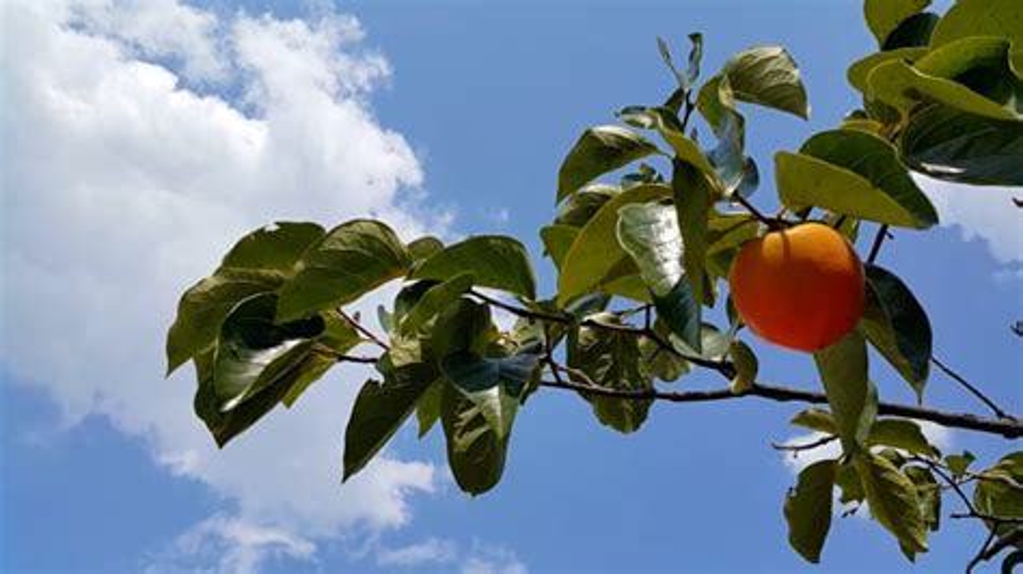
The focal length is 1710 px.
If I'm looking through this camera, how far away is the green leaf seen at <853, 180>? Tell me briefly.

Close to 0.903 m.

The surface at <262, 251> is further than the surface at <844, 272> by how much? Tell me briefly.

It's 0.216 m deeper.

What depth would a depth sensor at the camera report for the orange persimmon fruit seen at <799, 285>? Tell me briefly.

0.930 m or so.

